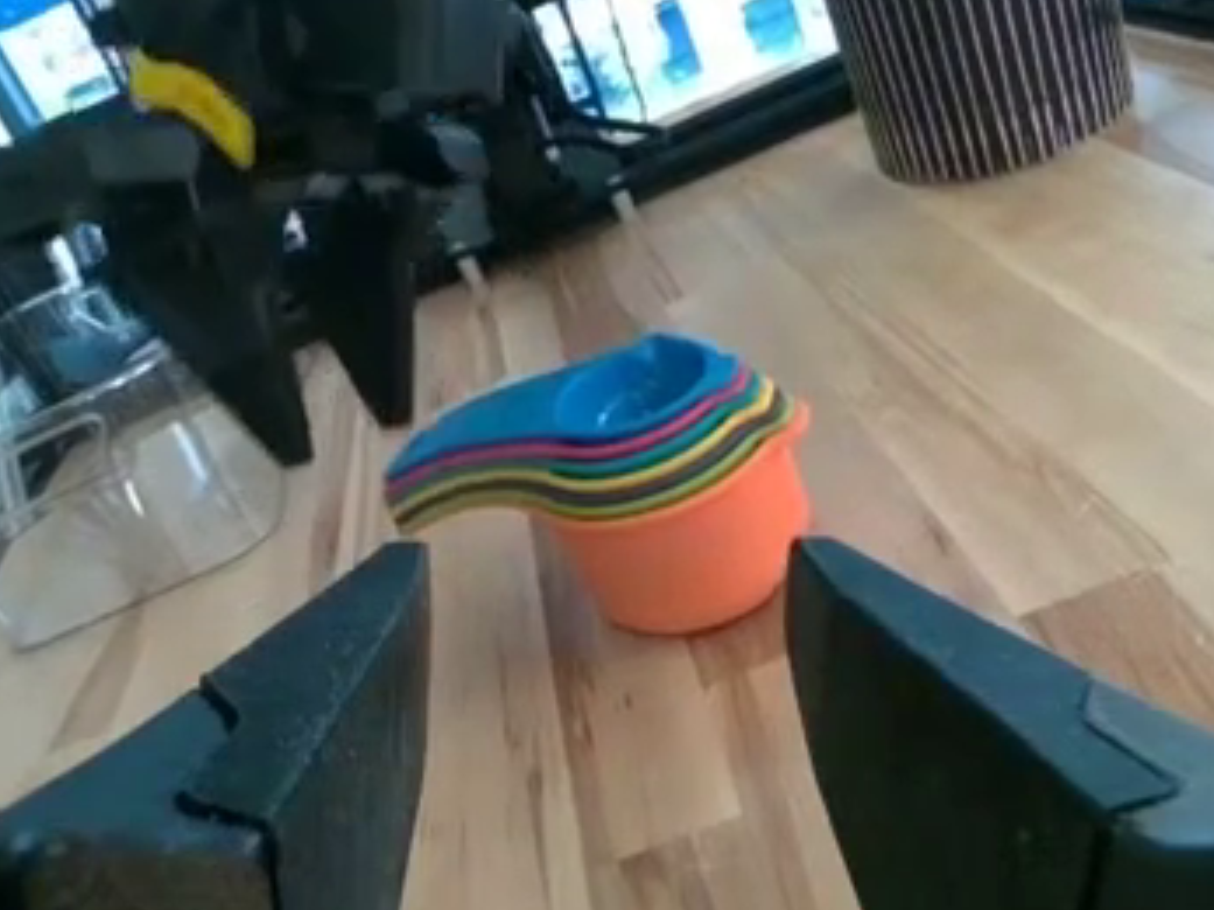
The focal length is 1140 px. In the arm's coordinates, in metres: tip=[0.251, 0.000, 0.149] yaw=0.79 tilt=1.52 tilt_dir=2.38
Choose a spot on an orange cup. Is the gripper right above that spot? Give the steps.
Orange cup: at (683, 565)
Going straight down, the gripper lands: below the picture
Error right in the picture ≈ -0.010 m
Error up in the picture ≈ 0.204 m
Picture right, in the arm's axes = (cos(yaw), sin(yaw)) = (cos(0.79), sin(0.79)) = (0.704, 0.710)
Picture up, in the arm's axes = (-sin(yaw), cos(yaw)) = (-0.710, 0.704)
Move = error right · picture right + error up · picture up = -0.010 · (0.704, 0.710) + 0.204 · (-0.710, 0.704) = (-0.152, 0.137) m
New position = tip + move = (0.251, 0.000) + (-0.152, 0.137) = (0.099, 0.137) m
Distance to move = √((-0.152)² + 0.137²) = 0.205 m
Lined up (within 0.02 m)? 0.205 ≥ 0.02, so no
